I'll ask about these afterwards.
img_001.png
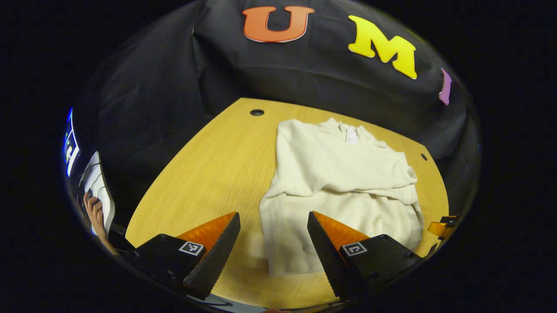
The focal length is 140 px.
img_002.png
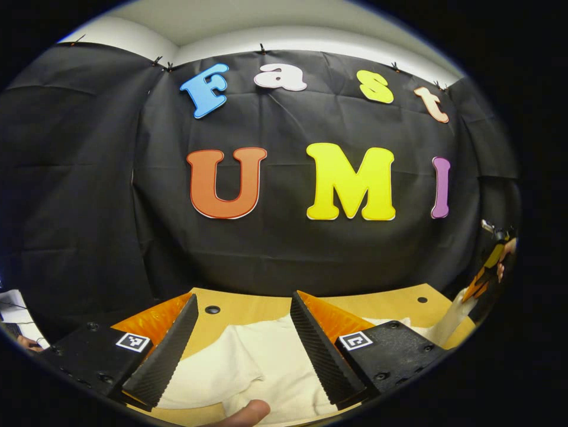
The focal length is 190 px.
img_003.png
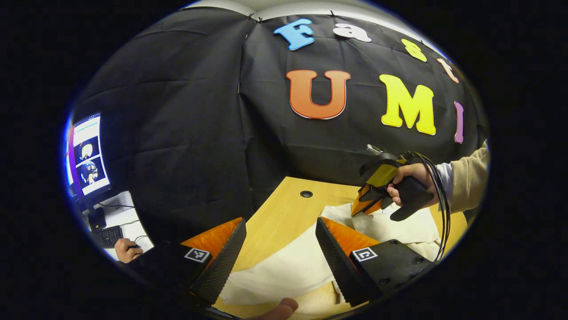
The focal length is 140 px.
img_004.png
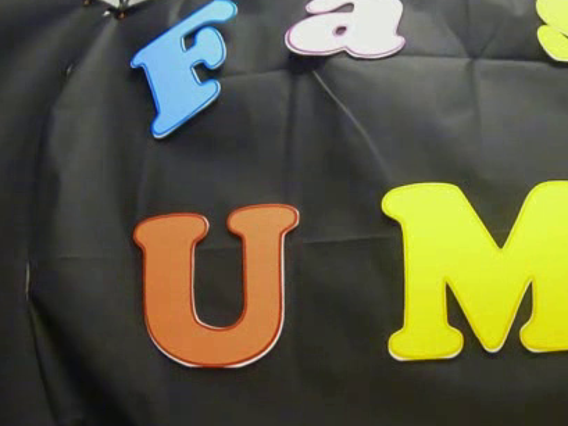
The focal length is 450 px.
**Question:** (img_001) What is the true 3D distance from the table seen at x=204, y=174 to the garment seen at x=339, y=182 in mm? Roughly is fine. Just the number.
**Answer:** 306

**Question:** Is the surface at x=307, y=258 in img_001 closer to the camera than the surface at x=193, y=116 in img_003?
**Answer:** Yes.

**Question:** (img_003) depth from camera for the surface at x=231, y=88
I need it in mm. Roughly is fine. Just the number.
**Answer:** 619

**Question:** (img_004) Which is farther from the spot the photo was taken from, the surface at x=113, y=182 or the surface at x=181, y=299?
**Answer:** surface at x=113, y=182

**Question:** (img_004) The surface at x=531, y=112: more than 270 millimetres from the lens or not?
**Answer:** Yes.

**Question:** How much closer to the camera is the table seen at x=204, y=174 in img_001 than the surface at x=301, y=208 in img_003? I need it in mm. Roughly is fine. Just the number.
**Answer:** 145

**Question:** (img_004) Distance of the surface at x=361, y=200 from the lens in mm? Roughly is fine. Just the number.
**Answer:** 671

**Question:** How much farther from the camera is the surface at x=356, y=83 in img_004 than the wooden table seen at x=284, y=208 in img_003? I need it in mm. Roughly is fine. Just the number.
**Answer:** 291

